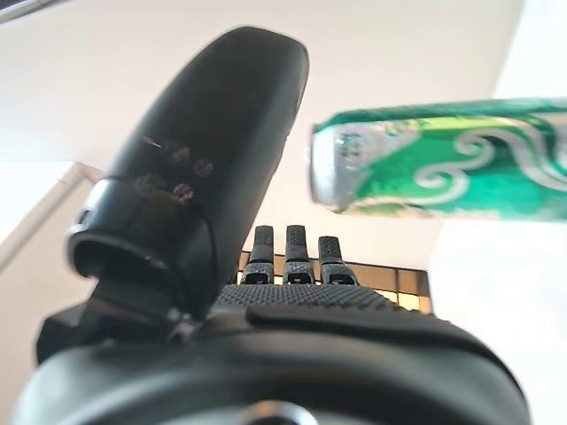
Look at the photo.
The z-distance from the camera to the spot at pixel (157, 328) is 5.1 centimetres.
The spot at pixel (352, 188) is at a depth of 14.9 centimetres.
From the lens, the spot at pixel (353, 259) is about 61.0 centimetres away.
